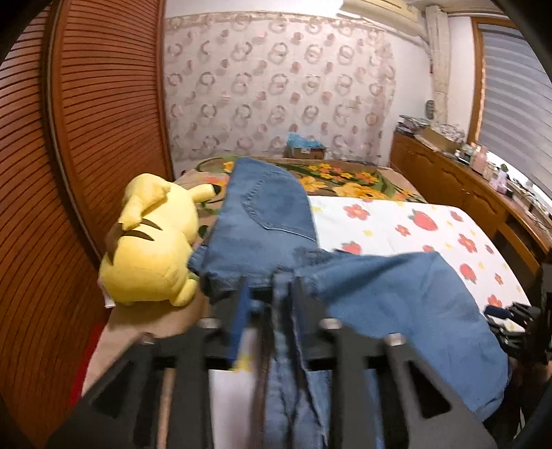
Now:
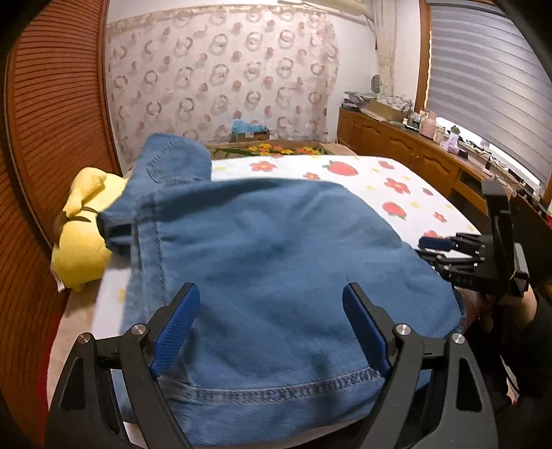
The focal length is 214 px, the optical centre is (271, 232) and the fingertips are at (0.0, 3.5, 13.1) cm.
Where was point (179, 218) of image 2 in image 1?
[333, 303]
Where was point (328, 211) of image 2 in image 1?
[436, 286]
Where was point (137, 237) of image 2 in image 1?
[286, 323]
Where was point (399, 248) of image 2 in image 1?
[477, 321]
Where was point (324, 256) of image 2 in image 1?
[434, 333]
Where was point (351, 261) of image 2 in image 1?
[449, 336]
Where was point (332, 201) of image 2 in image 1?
[438, 275]
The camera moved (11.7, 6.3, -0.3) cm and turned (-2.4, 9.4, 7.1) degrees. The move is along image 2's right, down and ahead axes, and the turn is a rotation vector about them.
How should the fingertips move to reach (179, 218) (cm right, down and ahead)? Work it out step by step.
Same point in image 1: (333, 303)
Lens distortion: too large to triangulate
Depth: about 18.7 cm
Right of the camera: about -8.6 cm
Down from the camera: about -1.3 cm
From the fingertips = (right, down, depth) - fingertips = (-8.6, -1.3, 18.7) - (0.0, 3.5, 13.1) = (-8.6, -4.8, 5.6) cm
Between the fingers? no
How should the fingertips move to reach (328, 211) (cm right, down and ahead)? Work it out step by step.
Same point in image 1: (436, 286)
Lens distortion: too large to triangulate
Depth: about 24.7 cm
Right of the camera: about 6.8 cm
Down from the camera: about -2.5 cm
From the fingertips = (right, down, depth) - fingertips = (6.8, -2.5, 24.7) - (0.0, 3.5, 13.1) = (6.8, -6.0, 11.6) cm
Between the fingers? no
